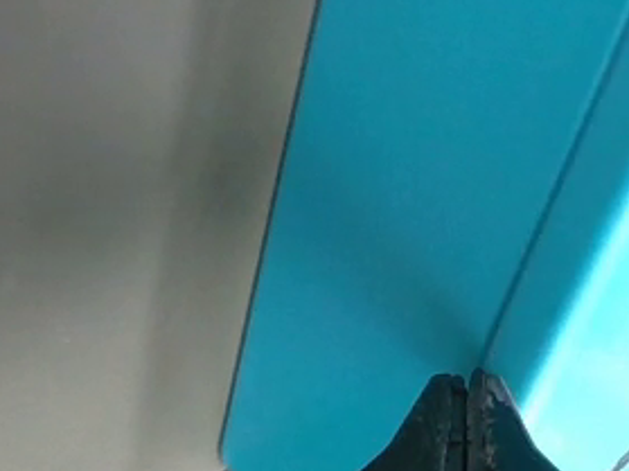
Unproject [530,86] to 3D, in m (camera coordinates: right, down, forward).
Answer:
(0.031, -0.021, 0.125)

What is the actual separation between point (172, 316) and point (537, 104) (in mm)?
80

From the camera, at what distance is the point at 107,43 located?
0.123m

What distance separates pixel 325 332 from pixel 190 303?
26 mm

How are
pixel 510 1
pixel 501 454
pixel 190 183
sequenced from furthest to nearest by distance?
1. pixel 190 183
2. pixel 510 1
3. pixel 501 454

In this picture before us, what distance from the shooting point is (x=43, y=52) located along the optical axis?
0.117 m

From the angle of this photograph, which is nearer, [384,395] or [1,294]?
[1,294]

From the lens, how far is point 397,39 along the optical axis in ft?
0.453

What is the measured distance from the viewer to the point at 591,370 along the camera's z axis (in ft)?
0.504

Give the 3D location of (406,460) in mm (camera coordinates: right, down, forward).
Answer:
(11, 27, 102)

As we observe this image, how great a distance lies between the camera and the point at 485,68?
12.9 centimetres

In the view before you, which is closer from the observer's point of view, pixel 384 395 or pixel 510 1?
pixel 510 1

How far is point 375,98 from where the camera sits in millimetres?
144

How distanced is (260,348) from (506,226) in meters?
0.068

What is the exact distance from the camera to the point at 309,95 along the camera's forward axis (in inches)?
6.05

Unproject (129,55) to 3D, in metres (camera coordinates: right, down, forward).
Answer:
(-0.025, -0.025, 0.127)

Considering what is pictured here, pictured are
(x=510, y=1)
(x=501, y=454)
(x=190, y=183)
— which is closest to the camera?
(x=501, y=454)

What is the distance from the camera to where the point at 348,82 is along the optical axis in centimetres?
14.7

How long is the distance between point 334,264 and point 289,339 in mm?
22

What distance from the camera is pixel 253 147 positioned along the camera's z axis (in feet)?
0.519

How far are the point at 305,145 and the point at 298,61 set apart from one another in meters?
0.014

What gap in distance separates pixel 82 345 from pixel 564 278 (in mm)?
80
